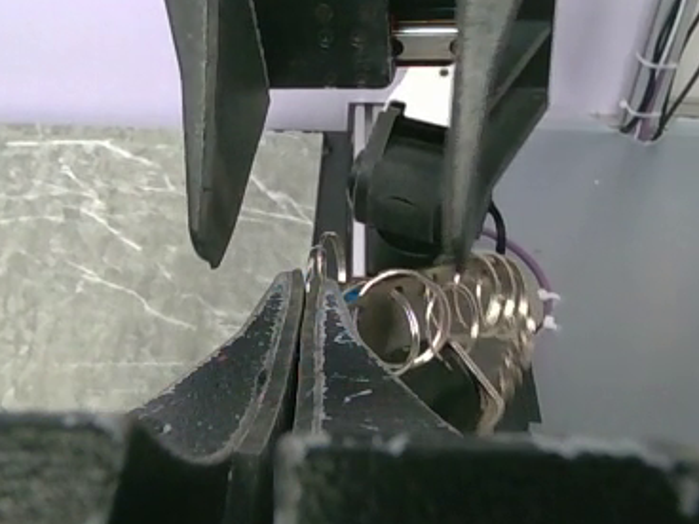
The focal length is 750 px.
Which of the two, the point at <686, 314> or the point at <12, 405>, is further from the camera? Answer in a sentence. -> Of the point at <686, 314> and the point at <12, 405>, the one sitting further away is the point at <686, 314>.
What's the distance from my viewpoint to the point at <35, 194> (mm)? Answer in a sentence. -> From the viewpoint of this photo, the point at <35, 194> is 657 mm away.
How far does the point at <238, 33> lie from the point of view of this shot (mm)? Answer in a sentence. -> The estimated depth of the point at <238, 33> from the camera is 188 mm.
Which is nearer to us in this shot, the point at <582, 407> or the point at <257, 120>? Answer in a sentence. -> Comparing the point at <582, 407> and the point at <257, 120>, the smaller distance from the camera belongs to the point at <257, 120>.
Please report the distance between the lens and the point at <223, 295>. (in mm) Answer in a sentence. -> Looking through the camera, the point at <223, 295> is about 567 mm away.
Measure the point at <35, 194> to the point at <257, 120>, straight line. (in mm) Answer in a sentence. -> distance from the point at <35, 194> to the point at <257, 120> is roughly 520 mm
